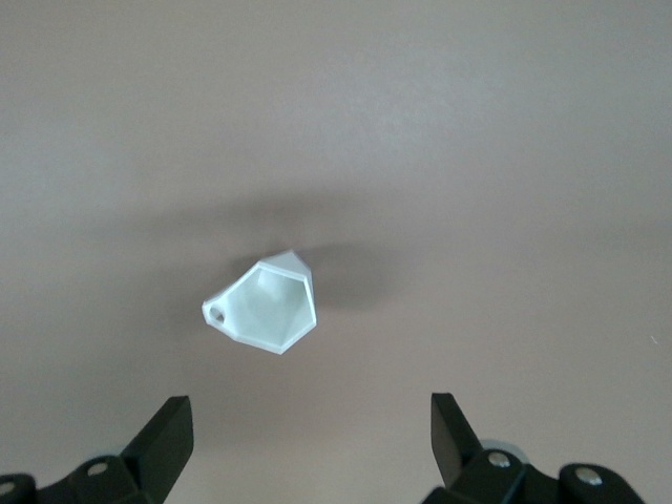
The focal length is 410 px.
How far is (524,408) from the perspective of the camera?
0.503 m

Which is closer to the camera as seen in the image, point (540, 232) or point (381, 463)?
point (540, 232)

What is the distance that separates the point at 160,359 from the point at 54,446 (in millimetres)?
190

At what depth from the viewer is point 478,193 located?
0.446 metres

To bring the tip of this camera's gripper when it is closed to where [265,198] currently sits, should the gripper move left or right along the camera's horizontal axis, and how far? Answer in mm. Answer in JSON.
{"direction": "left", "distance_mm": 70}

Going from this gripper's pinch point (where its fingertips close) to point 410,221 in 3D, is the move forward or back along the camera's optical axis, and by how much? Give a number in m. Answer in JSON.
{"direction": "forward", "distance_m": 0.289}

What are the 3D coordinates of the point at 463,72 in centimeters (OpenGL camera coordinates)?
(12.9, 18.7, -41.8)

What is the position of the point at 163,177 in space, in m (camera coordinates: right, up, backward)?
(-0.191, 0.082, -0.441)

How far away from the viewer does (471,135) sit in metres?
0.432

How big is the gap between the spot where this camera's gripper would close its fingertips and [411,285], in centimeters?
32.0

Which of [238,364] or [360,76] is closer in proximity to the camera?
[360,76]

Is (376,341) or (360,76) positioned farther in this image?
(376,341)

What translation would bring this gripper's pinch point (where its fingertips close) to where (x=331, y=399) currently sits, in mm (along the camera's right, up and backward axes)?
(2, -120, -336)

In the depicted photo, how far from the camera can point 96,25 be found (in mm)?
407

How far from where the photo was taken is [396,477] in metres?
0.524

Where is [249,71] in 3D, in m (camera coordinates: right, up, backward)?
(-0.092, 0.188, -0.418)

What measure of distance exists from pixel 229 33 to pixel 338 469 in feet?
1.730

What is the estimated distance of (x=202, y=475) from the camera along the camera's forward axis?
522mm

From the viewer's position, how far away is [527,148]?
435mm

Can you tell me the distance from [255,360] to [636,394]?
0.472 metres

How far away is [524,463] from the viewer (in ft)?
0.346

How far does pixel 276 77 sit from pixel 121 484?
40.1cm

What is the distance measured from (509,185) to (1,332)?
612 mm

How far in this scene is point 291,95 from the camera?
42.3cm

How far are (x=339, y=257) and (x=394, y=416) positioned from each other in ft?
0.701
